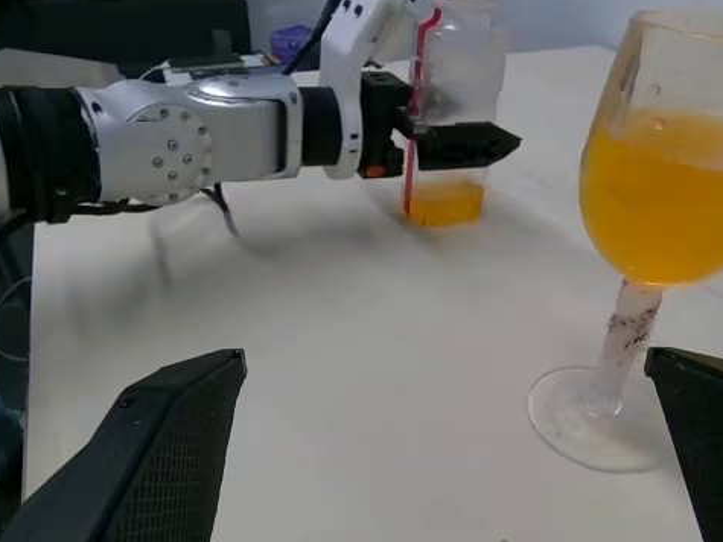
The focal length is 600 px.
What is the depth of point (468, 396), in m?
0.294
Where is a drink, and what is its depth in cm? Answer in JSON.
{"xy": [443, 200], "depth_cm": 41.3}
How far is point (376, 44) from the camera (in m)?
0.339
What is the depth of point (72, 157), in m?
0.288
